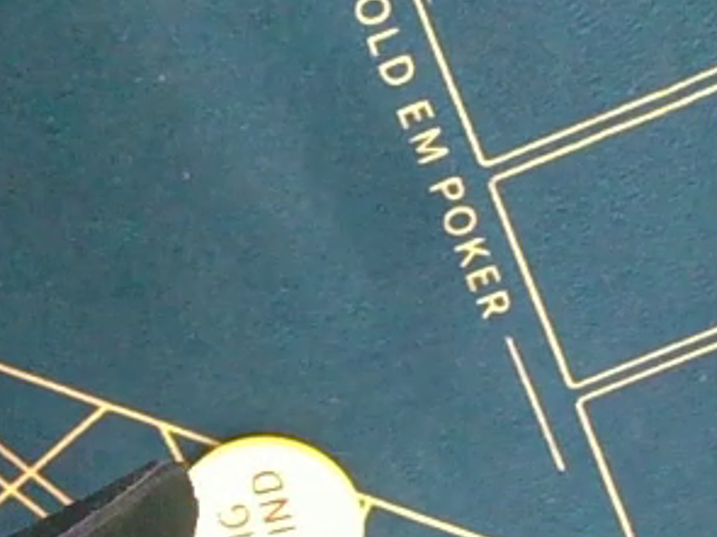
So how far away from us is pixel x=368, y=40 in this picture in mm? I'd say 254 mm.
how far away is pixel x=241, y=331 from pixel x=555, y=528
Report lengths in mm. approx 99 mm
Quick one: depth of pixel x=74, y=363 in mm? Depth: 276 mm.
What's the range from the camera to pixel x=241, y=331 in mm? Looks like 271 mm.
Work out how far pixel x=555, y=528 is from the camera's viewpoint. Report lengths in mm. That's 278 mm.
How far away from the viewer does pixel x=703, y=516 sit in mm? I'd estimate 275 mm.
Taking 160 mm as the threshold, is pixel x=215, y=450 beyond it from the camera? yep
